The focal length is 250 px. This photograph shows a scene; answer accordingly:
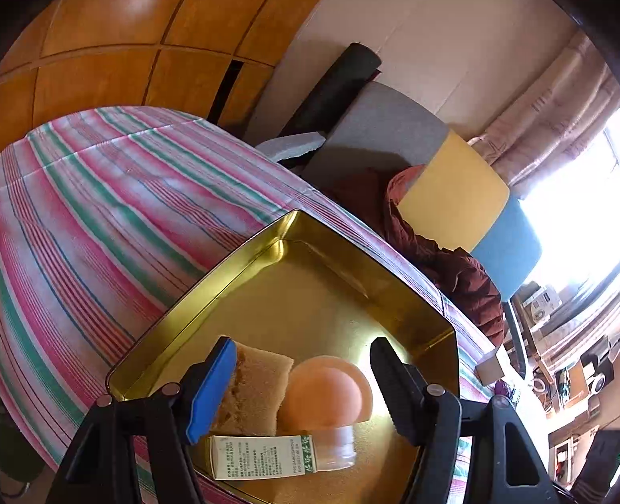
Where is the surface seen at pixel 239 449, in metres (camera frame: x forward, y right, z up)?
(0.110, -0.043, -0.120)

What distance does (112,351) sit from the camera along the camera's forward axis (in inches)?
5.24

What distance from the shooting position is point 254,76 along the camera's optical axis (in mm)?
935

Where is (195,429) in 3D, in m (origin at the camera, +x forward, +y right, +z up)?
(0.057, -0.037, -0.056)

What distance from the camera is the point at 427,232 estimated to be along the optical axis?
926 millimetres

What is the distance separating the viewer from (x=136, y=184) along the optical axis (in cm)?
26.5

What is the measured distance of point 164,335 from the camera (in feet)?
0.47

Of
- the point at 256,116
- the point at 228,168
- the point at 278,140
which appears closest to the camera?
the point at 228,168

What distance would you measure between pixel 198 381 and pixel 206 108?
43.12 inches

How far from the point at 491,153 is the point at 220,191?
119.5cm

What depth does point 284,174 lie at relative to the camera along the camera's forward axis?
0.47 meters

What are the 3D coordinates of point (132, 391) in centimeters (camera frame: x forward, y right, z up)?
(12.1, -12.9, -9.8)

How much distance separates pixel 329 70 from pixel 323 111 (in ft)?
0.77

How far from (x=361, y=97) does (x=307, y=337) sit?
0.96 m

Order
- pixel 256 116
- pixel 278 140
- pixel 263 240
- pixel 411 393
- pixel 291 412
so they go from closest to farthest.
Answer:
pixel 411 393 < pixel 291 412 < pixel 263 240 < pixel 278 140 < pixel 256 116

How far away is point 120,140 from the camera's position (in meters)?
0.31

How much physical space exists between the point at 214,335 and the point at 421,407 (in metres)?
0.18

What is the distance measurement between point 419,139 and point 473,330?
0.73 m

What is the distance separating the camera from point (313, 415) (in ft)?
0.49

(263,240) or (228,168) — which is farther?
(228,168)

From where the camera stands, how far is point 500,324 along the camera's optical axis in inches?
23.10

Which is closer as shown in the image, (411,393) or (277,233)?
(411,393)

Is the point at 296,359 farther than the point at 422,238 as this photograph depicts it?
No
